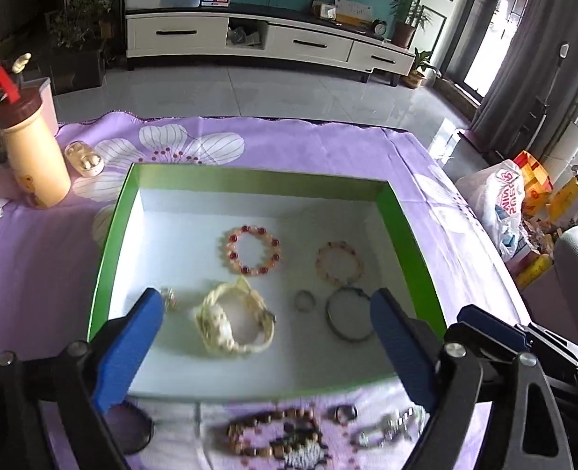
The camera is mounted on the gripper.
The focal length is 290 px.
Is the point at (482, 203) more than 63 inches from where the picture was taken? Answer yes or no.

no

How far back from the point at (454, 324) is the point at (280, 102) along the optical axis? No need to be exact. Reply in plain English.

It's 50 inches farther away.

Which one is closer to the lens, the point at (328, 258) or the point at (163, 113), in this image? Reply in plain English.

The point at (328, 258) is closest.

